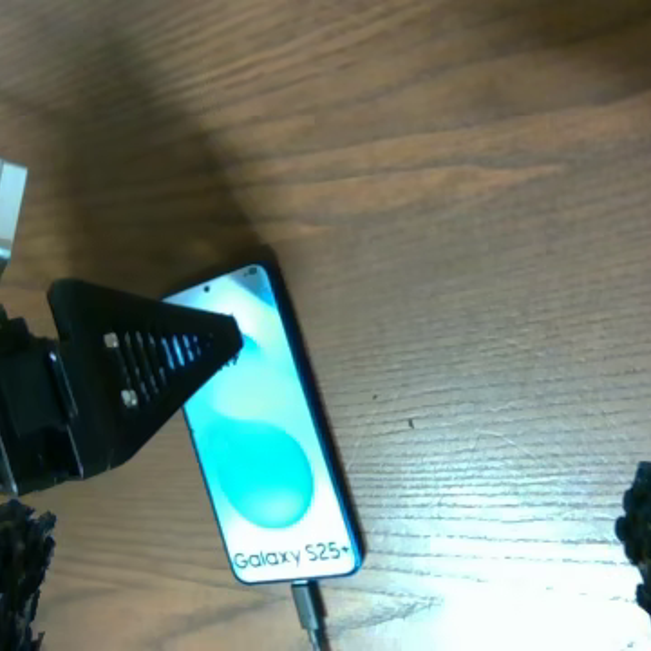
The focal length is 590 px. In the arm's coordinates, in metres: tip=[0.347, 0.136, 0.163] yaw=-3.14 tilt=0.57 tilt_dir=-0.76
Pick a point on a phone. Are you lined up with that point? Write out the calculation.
Phone: pixel (255, 418)
Where the gripper would land: (481, 389)
Error right in the image ~ -0.107 m
Error up in the image ~ -0.021 m
Image right, in the arm's axes = (cos(yaw), sin(yaw)) = (cos(-3.14), sin(-3.14)) = (-1.000, -0.002)
Image up, in the arm's axes = (-sin(yaw), cos(yaw)) = (0.002, -1.000)
Move = error right * image right + error up * image up = -0.107 * (-1.000, -0.002) + (-0.021) * (0.002, -1.000) = (0.107, 0.021) m
Goal = tip + move = (0.347, 0.136) + (0.107, 0.021) = (0.454, 0.157) m
Distance to move = sqrt(0.107**2 + 0.021**2) = 0.109 m
Lined up (within 0.02 m)? 0.109 >= 0.02, so no
